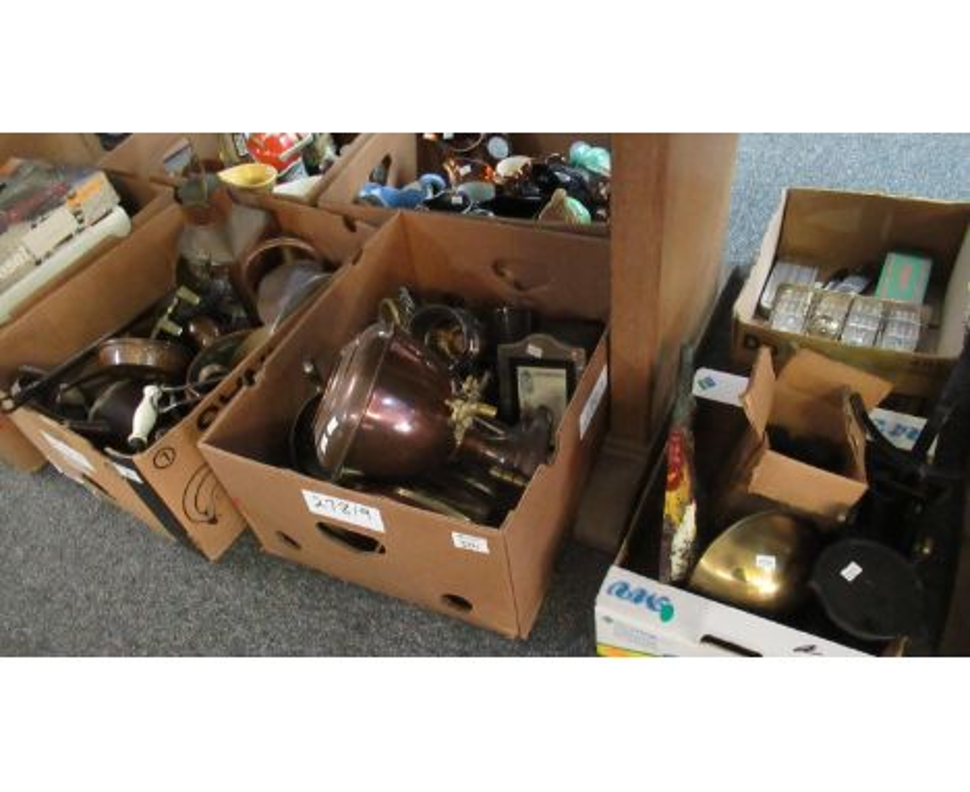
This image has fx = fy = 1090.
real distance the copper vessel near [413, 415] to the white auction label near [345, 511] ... 0.5 feet
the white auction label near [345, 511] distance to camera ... 4.4 feet
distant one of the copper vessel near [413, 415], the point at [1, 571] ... the point at [1, 571]
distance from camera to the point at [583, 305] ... 5.3 feet
